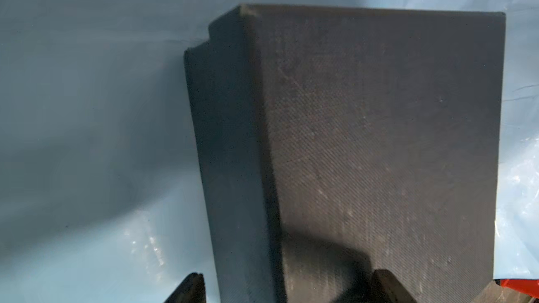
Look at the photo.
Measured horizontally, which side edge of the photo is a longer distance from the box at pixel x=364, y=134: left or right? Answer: left
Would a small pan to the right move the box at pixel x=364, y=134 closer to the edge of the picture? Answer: no
